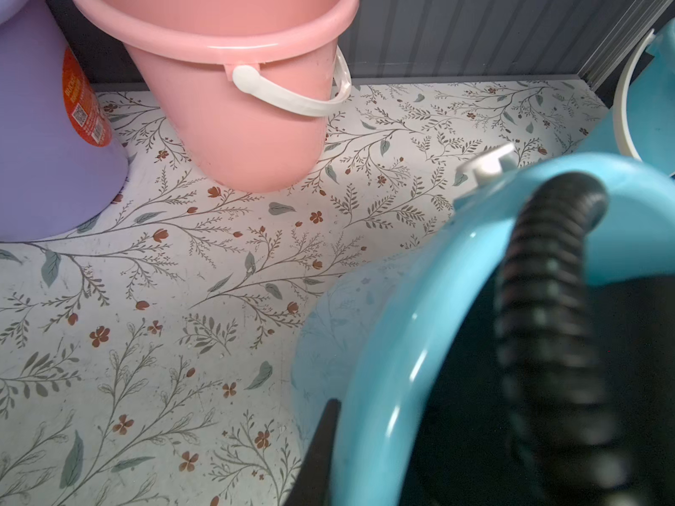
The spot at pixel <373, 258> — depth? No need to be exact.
332 mm.
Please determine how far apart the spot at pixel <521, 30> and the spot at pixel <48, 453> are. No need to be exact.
809 mm.
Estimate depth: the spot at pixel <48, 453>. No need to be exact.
235 mm.
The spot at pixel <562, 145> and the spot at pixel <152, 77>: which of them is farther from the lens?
The spot at pixel <562, 145>.
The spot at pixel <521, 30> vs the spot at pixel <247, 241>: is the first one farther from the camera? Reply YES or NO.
YES.
